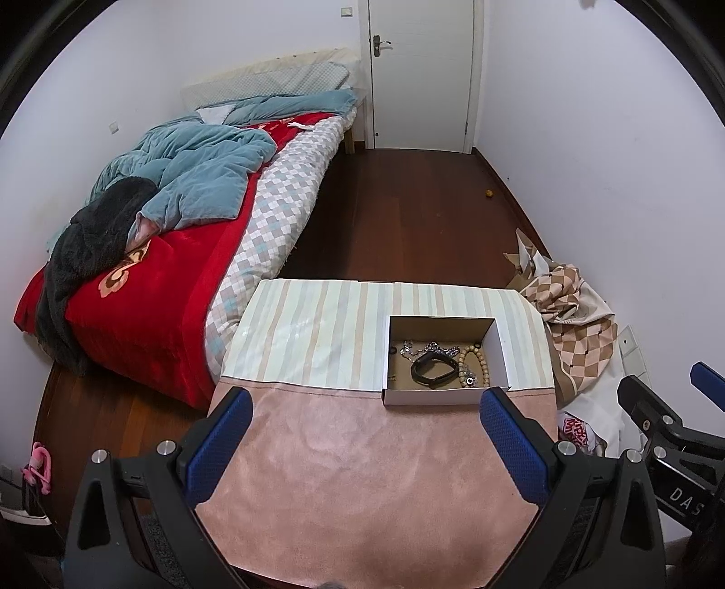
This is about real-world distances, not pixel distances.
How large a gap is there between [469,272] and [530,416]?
2.967 feet

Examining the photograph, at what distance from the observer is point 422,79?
159.0 cm

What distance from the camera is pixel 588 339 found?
66.8 centimetres

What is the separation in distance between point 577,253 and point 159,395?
180.7 cm

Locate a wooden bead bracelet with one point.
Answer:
(469, 363)

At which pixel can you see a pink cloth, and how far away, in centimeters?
(363,476), 33.9 centimeters

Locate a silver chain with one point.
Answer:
[435, 349]

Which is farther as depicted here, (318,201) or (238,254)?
(318,201)

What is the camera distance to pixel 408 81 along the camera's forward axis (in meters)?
1.616

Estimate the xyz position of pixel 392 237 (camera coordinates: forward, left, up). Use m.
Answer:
(1.346, -0.136, 0.347)

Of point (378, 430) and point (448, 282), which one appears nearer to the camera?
point (378, 430)

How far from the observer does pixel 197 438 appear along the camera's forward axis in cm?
7.1

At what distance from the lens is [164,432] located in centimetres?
75.4

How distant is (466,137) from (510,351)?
7.412 ft

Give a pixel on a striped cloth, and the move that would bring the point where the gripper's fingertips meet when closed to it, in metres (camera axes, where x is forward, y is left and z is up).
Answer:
(317,335), offset (0.354, 0.082, -0.015)

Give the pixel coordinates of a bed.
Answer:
(181, 227)

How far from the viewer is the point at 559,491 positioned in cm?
4.7

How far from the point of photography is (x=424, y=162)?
193.8 centimetres

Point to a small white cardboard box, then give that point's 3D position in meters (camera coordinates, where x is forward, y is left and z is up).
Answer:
(431,398), at (0.366, -0.093, -0.126)

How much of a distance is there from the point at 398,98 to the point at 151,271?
7.050 feet

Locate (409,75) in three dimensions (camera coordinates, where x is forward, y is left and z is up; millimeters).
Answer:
(1572, -346, 1795)

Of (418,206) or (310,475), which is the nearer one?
(310,475)

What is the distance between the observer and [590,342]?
66.0 cm
